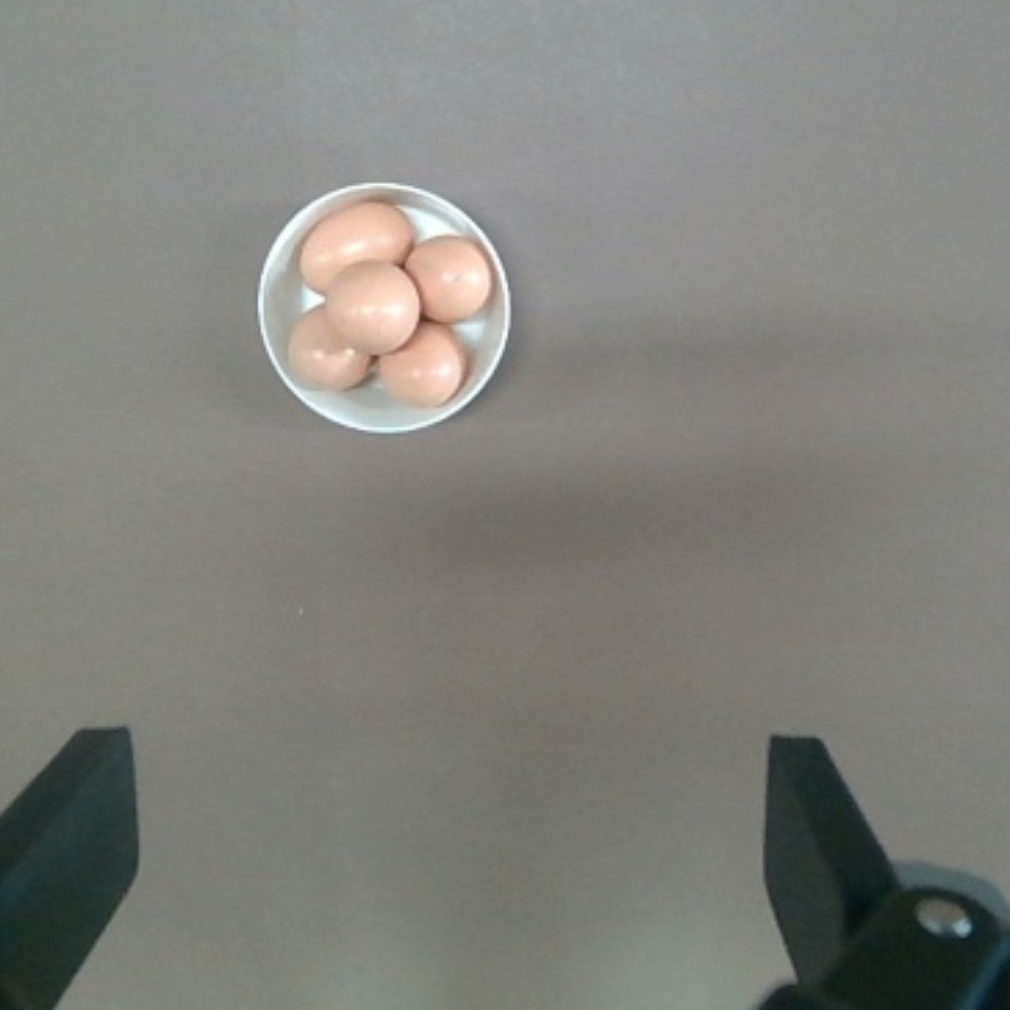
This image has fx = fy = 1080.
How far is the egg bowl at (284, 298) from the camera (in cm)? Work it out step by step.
Physical size ≈ 12.1 cm
Opposite edges: (259, 307), (509, 307)
Size in pixels = 509 - 259 = 250 px
Depth = focal length * physical size / size in pixels = 1080 * 12.1 / 250 = 52.3 cm
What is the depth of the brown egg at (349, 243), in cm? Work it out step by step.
Physical size ≈ 5.6 cm
Opposite edges: (300, 263), (409, 221)
Size in pixels = sqrt((409 - 300)^2 + (263 - 221)^2) = 117 px
Depth = focal length * physical size / size in pixels = 1080 * 5.6 / 117 = 51.7 cm
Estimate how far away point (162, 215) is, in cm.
54.8
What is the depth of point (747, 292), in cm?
55.3
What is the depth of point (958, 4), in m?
0.524
